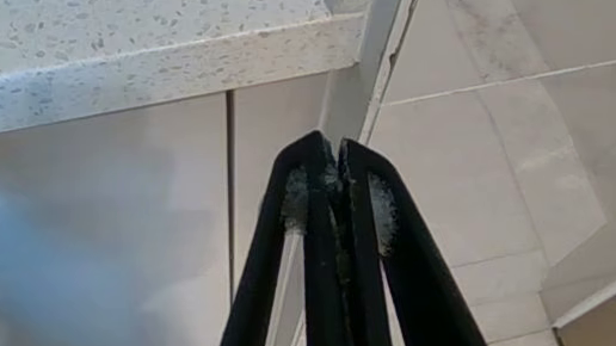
Of the spot at 185,123 and the spot at 442,179, the one sitting further away is the spot at 442,179.
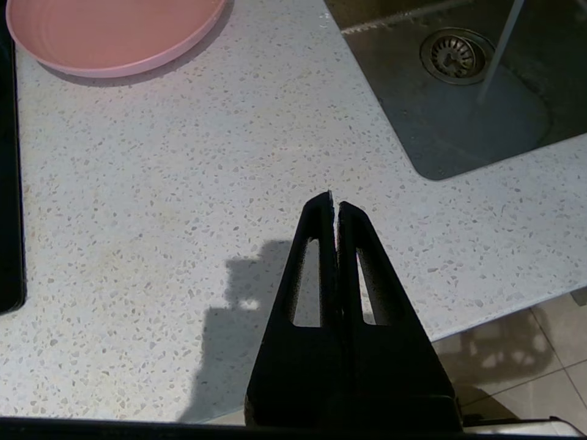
Of the spot at 465,240 and the spot at 60,144, the one sitting further away is the spot at 60,144.
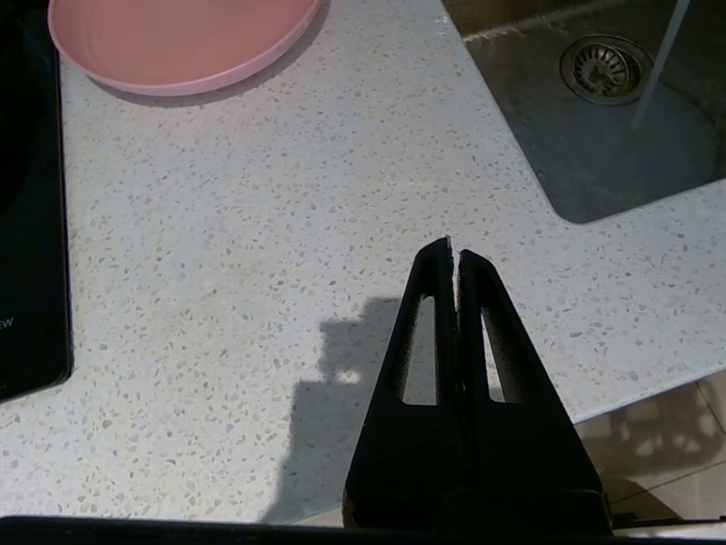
Of the spot at 3,23 and the spot at 715,70, the one sitting further away is the spot at 715,70.
